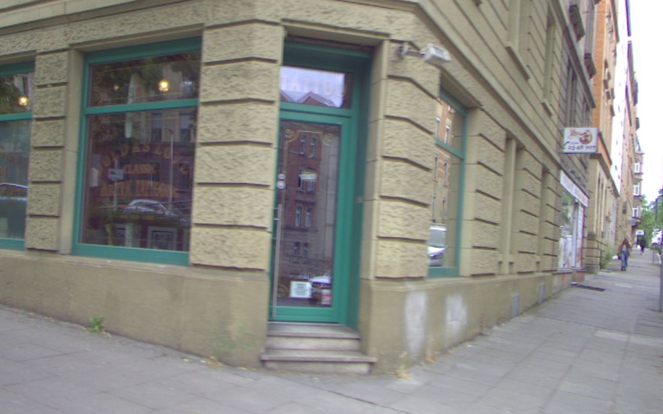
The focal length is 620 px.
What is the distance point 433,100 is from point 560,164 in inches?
413

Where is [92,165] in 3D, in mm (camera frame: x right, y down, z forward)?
(-2849, -479, 7159)

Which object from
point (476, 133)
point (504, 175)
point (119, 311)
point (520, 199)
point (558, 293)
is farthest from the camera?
point (558, 293)

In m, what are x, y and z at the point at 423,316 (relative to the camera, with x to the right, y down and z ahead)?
(0.97, 1.13, 6.65)

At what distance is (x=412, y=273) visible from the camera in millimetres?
6401

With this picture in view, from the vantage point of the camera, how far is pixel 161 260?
6.29 m

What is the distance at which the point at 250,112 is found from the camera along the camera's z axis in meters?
5.73

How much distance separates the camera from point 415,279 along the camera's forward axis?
6.65 meters

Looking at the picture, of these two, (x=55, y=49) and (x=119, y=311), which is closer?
(x=119, y=311)

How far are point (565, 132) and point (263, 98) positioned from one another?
1326cm

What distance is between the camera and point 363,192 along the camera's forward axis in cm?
659

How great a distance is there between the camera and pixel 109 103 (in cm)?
735

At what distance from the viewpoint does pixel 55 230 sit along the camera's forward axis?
267 inches

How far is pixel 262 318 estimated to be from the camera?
564 cm

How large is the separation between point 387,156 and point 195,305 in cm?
232

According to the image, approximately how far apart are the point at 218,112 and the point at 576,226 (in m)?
18.6

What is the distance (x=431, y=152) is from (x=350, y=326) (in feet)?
6.62

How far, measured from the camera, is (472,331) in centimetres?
851

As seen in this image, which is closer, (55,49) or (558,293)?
(55,49)

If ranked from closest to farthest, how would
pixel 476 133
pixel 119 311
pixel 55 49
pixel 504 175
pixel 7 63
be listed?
pixel 119 311
pixel 55 49
pixel 7 63
pixel 476 133
pixel 504 175

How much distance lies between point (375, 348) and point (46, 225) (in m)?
3.97

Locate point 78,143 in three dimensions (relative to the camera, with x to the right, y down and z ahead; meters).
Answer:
(-2.94, -0.71, 6.96)

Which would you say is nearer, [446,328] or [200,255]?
[200,255]
